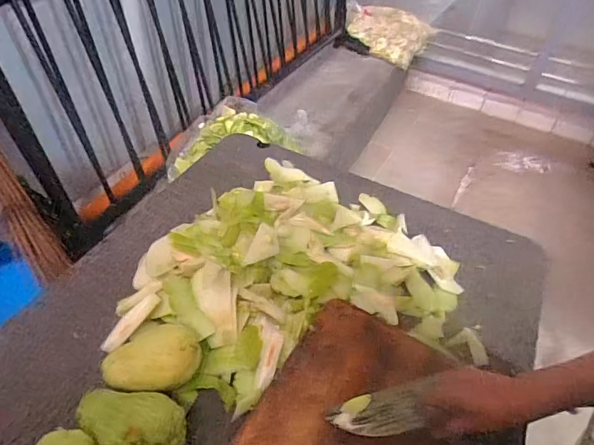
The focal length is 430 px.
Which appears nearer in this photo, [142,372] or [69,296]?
[142,372]

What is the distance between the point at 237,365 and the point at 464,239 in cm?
50.5

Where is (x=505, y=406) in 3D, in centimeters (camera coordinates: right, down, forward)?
(23.3, 20.6, 48.9)

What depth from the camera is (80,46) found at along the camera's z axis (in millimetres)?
1097

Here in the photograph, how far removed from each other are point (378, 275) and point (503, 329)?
214mm

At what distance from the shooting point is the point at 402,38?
2350mm

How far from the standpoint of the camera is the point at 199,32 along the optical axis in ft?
4.65

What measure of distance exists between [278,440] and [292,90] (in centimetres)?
183.9

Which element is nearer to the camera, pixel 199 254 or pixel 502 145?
pixel 199 254

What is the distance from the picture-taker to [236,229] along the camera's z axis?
71.8 cm

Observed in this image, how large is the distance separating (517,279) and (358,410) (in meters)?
0.42

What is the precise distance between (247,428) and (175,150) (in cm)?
106.5

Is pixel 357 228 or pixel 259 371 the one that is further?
pixel 357 228

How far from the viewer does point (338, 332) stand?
0.65 m

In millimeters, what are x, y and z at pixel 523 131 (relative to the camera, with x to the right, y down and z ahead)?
(1307, -524, 2494)

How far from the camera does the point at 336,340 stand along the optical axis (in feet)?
2.11

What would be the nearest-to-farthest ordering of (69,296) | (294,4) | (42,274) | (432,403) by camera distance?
(432,403) < (69,296) < (42,274) < (294,4)

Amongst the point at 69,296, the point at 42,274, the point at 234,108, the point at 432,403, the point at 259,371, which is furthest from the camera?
the point at 234,108

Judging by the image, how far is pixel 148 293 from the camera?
2.213 feet

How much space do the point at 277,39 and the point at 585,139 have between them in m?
1.84

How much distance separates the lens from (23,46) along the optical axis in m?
1.00

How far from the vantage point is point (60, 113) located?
115.0 cm

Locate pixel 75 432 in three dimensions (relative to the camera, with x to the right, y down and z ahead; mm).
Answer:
(-248, 236, 472)
